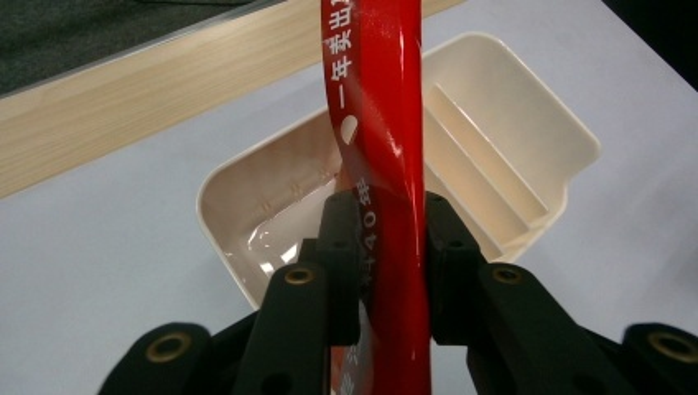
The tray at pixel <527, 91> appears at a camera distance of twenty-six centimetres.
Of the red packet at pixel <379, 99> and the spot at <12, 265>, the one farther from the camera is the spot at <12, 265>.
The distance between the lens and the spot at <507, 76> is twenty-six centimetres.
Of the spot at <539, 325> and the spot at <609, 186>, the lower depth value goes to the spot at <539, 325>.
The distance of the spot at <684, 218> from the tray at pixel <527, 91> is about twenty-three centimetres.
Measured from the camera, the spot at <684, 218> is thirty-four centimetres away.
